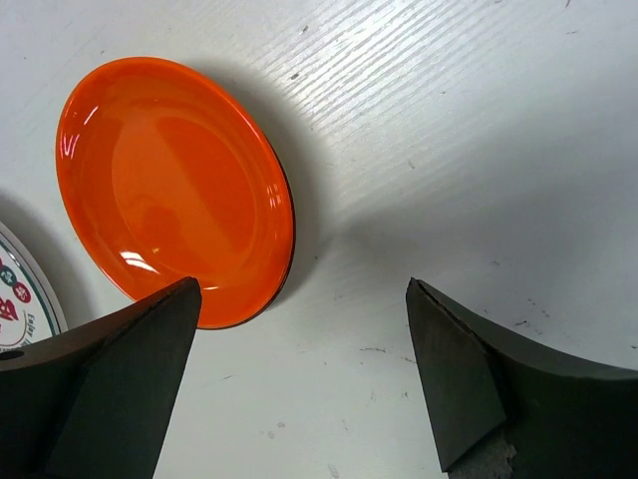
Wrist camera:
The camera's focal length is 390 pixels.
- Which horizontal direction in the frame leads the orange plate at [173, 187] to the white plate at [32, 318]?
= left
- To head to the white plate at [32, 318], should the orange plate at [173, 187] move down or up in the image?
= down
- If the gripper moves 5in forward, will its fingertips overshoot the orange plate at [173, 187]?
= Yes.
